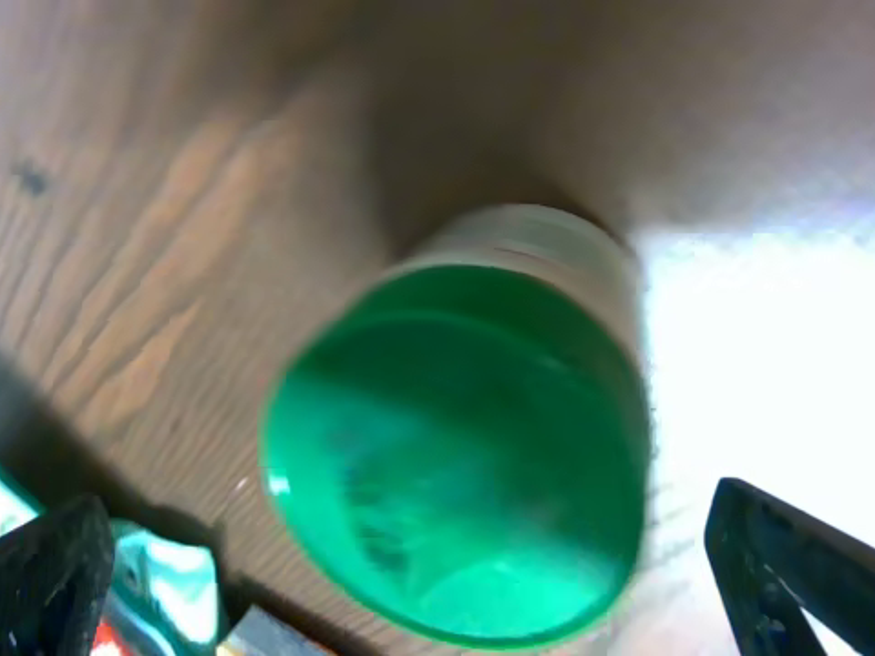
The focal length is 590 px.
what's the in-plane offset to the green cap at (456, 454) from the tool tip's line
9 millimeters right, then 19 millimeters up

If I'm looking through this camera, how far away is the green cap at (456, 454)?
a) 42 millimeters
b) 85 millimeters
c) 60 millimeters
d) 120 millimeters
b

